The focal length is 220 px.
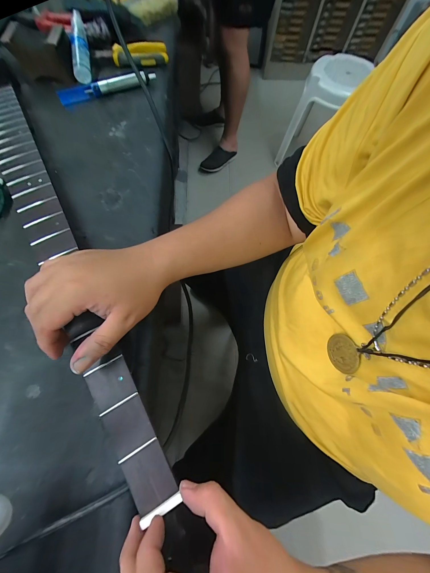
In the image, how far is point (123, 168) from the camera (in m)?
0.36

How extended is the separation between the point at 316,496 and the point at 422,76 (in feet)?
1.85

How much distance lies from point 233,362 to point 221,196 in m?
1.11

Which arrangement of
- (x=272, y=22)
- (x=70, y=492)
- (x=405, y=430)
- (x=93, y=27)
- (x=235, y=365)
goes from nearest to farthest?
(x=405, y=430), (x=70, y=492), (x=93, y=27), (x=235, y=365), (x=272, y=22)

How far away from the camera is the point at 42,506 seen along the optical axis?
0.21 m

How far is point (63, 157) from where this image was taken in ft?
1.21

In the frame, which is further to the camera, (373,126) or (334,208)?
(334,208)

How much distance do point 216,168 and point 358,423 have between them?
1.41m

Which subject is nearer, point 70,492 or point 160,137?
point 70,492

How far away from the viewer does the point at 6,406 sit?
24.1 centimetres

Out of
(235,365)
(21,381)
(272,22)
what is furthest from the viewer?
(272,22)

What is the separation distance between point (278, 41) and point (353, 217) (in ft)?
6.88

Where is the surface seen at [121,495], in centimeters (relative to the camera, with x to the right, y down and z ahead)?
(-8.9, 19.9, 21.4)

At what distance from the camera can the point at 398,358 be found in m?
0.20

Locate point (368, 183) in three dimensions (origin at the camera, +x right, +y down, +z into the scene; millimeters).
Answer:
(142, -95, 207)

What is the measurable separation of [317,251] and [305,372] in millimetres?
159

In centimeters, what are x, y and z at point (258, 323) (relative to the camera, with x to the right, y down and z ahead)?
(10.6, 8.9, 54.5)

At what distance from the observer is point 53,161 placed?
1.200ft

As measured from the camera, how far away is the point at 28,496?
213mm

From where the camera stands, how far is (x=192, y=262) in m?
0.28

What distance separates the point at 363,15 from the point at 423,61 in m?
2.13

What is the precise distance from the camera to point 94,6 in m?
0.55

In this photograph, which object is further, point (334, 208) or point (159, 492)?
point (334, 208)
